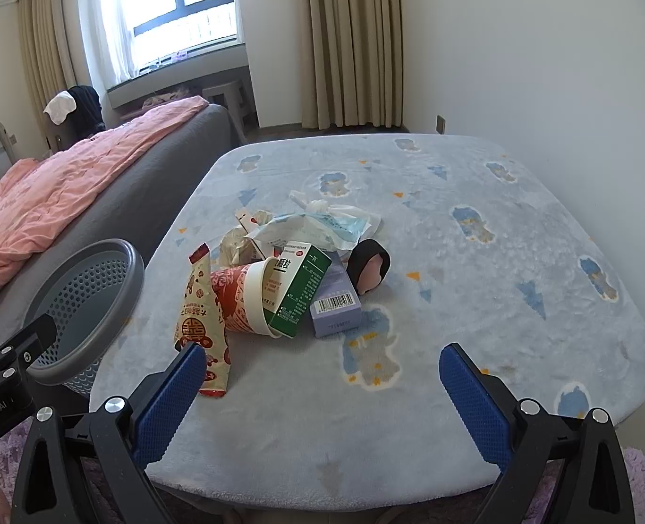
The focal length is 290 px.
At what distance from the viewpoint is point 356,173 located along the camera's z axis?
1.618ft

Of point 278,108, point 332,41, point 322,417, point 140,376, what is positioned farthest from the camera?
point 278,108

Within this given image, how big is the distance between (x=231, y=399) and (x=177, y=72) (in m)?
2.530

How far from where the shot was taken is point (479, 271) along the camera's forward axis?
11.95 inches

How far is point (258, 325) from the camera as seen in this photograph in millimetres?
231

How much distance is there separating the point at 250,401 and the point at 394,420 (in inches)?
4.70

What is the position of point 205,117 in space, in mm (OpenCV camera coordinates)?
(-464, -570, 979)

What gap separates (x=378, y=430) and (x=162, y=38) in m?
3.299

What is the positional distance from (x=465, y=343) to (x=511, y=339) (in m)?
0.053

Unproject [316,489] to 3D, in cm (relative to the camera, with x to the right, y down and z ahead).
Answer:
(-0.5, 16.5, 16.3)

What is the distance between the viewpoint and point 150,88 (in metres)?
1.841

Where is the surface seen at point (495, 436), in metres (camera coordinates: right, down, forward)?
(0.049, 0.050, 0.061)

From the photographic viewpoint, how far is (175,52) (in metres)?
1.990

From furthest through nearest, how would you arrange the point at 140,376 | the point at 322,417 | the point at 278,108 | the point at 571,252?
1. the point at 278,108
2. the point at 571,252
3. the point at 140,376
4. the point at 322,417

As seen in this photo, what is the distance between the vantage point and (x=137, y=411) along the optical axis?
2.47 inches

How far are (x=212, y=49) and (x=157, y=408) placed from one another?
2.551 metres

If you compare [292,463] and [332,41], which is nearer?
[292,463]

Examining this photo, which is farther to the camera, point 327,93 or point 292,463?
point 327,93

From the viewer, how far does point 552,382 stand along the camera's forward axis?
191mm

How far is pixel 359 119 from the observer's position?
186.5cm

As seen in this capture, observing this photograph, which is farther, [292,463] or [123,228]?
[123,228]

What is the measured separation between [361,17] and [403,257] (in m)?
1.870

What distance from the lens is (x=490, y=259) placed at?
0.314 m
